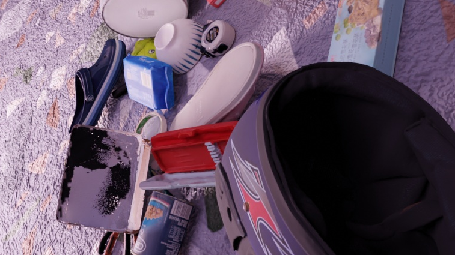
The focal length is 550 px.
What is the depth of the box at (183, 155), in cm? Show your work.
Opposite edges: (140, 188), (237, 122)
Real size ≈ 19.0 cm
Size in pixels = √((237 − 140)² + (188 − 122)²) = 117 px
Depth = focal length × real size ÷ size in pixels = 550 × 19.0 ÷ 117 = 89.3 cm
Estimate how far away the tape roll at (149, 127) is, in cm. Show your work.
Opposite edges: (137, 133), (165, 116)
Real size ≈ 6.3 cm
Size in pixels = √((165 − 137)² + (133 − 116)²) = 33 px
Depth = focal length × real size ÷ size in pixels = 550 × 6.3 ÷ 33 = 105.0 cm
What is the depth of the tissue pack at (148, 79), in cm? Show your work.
Opposite edges: (149, 57), (149, 109)
Real size ≈ 10.5 cm
Size in pixels = 109 − 57 = 52 px
Depth = focal length × real size ÷ size in pixels = 550 × 10.5 ÷ 52 = 111.1 cm
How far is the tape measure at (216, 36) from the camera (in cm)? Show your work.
Opposite edges: (218, 20), (218, 56)
Real size ≈ 6.9 cm
Size in pixels = 56 − 20 = 36 px
Depth = focal length × real size ÷ size in pixels = 550 × 6.9 ÷ 36 = 105.4 cm
